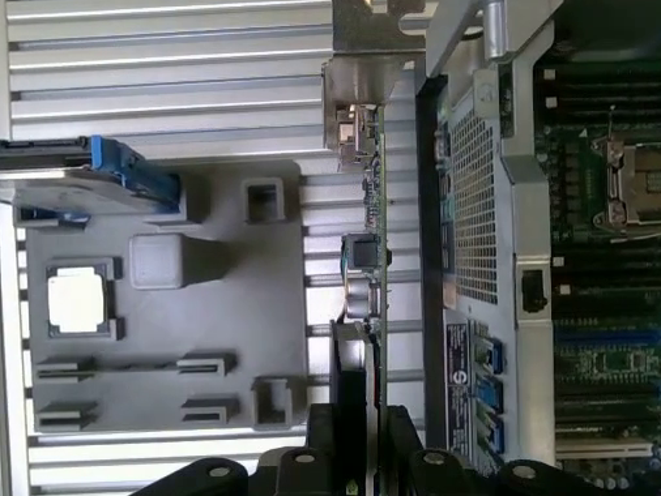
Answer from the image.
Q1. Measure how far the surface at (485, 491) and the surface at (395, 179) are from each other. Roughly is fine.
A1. 325 mm

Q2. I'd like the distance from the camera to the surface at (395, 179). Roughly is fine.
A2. 407 mm

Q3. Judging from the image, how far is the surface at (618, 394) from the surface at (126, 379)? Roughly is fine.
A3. 376 mm

